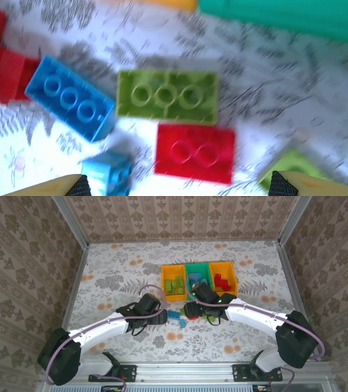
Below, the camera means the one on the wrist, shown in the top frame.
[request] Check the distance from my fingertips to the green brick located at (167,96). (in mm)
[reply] Approx. 78 mm.
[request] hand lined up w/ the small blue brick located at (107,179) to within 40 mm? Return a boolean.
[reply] False
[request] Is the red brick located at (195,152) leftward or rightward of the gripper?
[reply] Right.
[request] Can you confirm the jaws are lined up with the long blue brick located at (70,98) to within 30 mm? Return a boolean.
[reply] False
